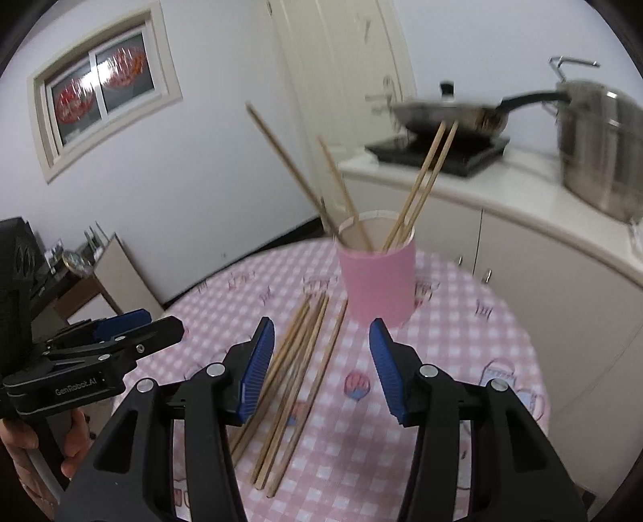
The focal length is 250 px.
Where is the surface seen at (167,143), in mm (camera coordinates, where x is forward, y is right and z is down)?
(1141, -902, -699)

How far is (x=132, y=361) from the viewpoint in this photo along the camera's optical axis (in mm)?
102

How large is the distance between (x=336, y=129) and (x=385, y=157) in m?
0.87

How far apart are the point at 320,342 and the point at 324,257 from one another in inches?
6.59

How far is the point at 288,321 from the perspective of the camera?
319mm

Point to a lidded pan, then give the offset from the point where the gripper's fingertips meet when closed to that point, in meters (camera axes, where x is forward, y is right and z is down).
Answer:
(449,112), offset (0.262, 0.263, -0.342)

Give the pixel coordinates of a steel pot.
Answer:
(598, 145)

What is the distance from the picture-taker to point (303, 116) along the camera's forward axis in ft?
4.61

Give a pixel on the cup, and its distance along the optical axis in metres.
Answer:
[377,276], 0.224 metres

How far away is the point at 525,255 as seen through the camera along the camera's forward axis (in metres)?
0.30

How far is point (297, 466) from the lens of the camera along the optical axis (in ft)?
0.54

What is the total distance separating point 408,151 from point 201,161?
1287mm

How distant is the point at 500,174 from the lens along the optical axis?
0.40 meters

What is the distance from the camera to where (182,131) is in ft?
3.81

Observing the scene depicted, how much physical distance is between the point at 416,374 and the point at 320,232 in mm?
1869

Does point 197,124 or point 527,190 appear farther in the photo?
point 197,124

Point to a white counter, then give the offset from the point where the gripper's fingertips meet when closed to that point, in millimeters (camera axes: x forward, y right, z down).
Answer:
(502, 192), offset (206, 313, -156)

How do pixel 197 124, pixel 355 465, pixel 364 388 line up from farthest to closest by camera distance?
pixel 197 124, pixel 364 388, pixel 355 465

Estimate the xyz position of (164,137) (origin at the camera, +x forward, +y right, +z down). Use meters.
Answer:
(1.113, -0.917, -0.732)

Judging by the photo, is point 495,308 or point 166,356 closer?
point 495,308

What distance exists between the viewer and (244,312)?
13.81 inches
